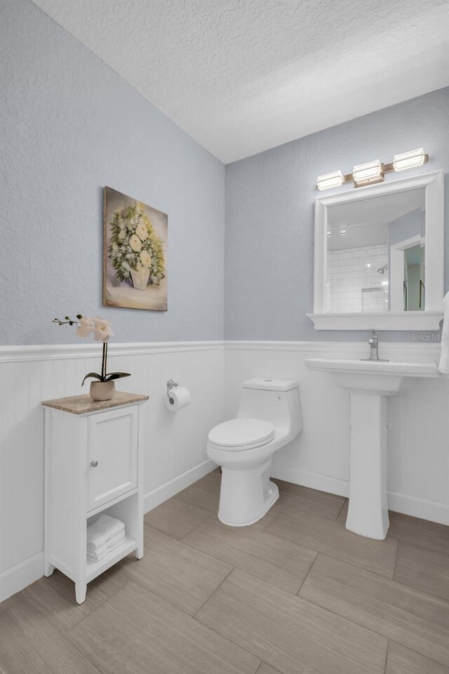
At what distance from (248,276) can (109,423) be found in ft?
5.23

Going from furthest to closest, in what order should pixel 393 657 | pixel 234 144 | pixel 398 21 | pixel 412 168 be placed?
pixel 234 144
pixel 412 168
pixel 398 21
pixel 393 657

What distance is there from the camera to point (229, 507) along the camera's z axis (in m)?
1.83

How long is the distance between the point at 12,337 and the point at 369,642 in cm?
174

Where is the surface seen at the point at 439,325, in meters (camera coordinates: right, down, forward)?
(1.21, -0.07, 1.83)

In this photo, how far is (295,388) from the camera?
2266mm

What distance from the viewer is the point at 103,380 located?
4.74 feet

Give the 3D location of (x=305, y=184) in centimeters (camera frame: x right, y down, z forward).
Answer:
(57, -108, 229)

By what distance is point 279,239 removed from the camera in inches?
94.8

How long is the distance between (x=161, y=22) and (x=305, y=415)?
2.33m

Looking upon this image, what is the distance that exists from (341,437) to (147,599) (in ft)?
4.70

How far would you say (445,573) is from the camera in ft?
4.81

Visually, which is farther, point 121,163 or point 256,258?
point 256,258

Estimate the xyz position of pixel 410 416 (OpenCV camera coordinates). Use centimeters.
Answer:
(111, 48, 194)

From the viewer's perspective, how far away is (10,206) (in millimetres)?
1320

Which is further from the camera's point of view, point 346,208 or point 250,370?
point 250,370

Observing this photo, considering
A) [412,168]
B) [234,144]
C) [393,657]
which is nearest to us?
[393,657]

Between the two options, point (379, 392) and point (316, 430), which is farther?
point (316, 430)

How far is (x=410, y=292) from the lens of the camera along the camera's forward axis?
193 centimetres

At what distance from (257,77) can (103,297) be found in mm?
1478

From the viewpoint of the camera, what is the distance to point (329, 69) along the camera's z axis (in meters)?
1.74

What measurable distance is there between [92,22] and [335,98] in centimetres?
135

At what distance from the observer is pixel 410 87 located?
185 centimetres
